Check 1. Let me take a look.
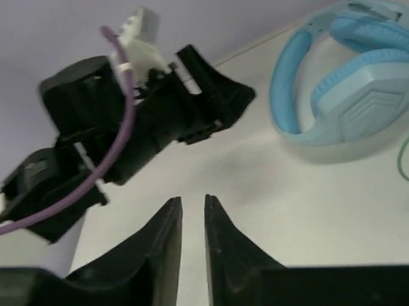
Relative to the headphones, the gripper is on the left.
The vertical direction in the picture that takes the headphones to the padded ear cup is up.
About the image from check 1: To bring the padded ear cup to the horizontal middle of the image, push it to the left.
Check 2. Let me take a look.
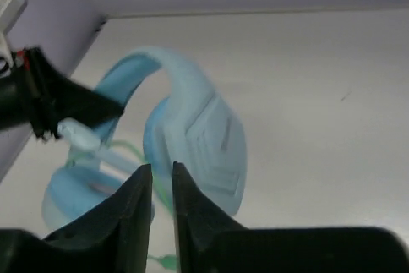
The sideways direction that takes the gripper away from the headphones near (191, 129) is left.
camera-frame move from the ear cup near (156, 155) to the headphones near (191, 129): 27 mm to the right, 20 mm up and 1 mm forward
